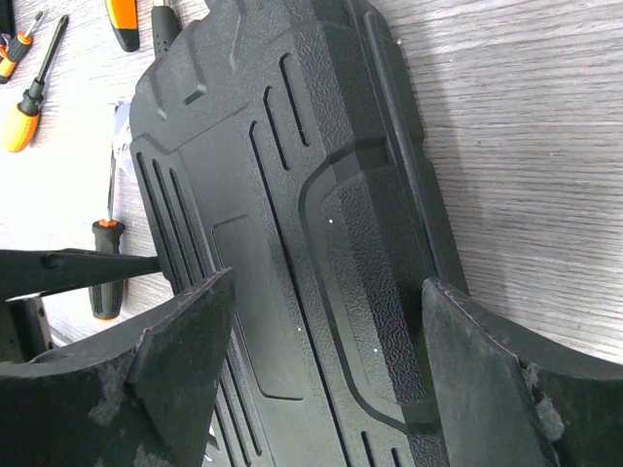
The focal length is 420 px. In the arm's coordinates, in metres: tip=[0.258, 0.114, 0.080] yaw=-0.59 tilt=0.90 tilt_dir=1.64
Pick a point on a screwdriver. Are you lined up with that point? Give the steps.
Screwdriver: pixel (24, 116)
Spot straight below the gripper: (334, 279)
Error right in the picture ≈ -0.424 m
Error up in the picture ≈ 0.076 m
Picture right, in the arm's axes = (cos(yaw), sin(yaw)) = (cos(-0.59), sin(-0.59)) = (0.831, -0.556)
Picture up, in the arm's axes = (-sin(yaw), cos(yaw)) = (0.556, 0.831)
Move = error right × picture right + error up × picture up = -0.424 × (0.831, -0.556) + 0.076 × (0.556, 0.831) = (-0.310, 0.299) m
Goal = tip + move = (0.258, 0.114) + (-0.310, 0.299) = (-0.052, 0.413) m
Distance to move = √((-0.310)² + 0.299²) = 0.431 m
Lined up (within 0.02 m)? 0.431 ≥ 0.02, so no
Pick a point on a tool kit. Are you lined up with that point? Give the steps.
Tool kit: pixel (291, 194)
Spot straight below the gripper: (334, 279)
Error right in the picture ≈ -0.019 m
Error up in the picture ≈ 0.030 m
Picture right, in the arm's axes = (cos(yaw), sin(yaw)) = (cos(-0.59), sin(-0.59)) = (0.831, -0.556)
Picture up, in the arm's axes = (-sin(yaw), cos(yaw)) = (0.556, 0.831)
Move = error right × picture right + error up × picture up = -0.019 × (0.831, -0.556) + 0.030 × (0.556, 0.831) = (0.001, 0.035) m
Goal = tip + move = (0.258, 0.114) + (0.001, 0.035) = (0.259, 0.149) m
Distance to move = √(0.001² + 0.035²) = 0.035 m
Lined up (within 0.02 m)? 0.035 ≥ 0.02, so no
